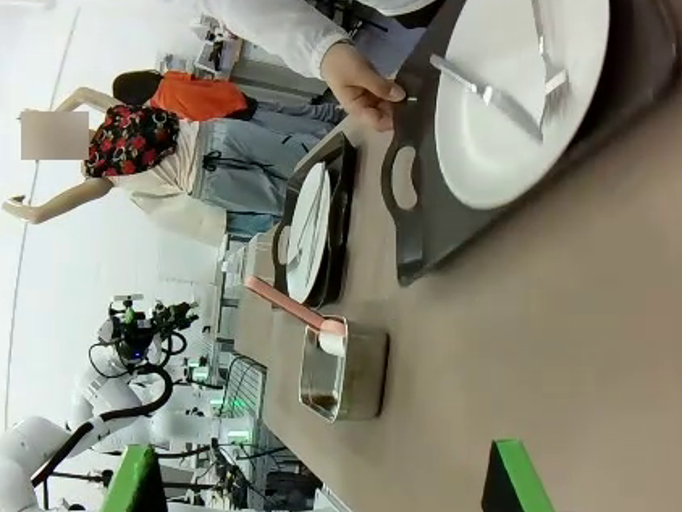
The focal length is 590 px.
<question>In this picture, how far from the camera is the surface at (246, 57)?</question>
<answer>It's roughly 479.1 centimeters from the lens.</answer>
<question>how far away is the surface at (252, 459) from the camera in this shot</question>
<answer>Looks like 209.5 centimeters.</answer>
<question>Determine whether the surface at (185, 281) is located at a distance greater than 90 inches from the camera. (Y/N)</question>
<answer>Y.</answer>
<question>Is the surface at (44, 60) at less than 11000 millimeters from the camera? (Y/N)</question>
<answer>Y.</answer>
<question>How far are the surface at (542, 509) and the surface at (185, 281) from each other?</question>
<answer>My estimate is 486.1 centimeters.</answer>
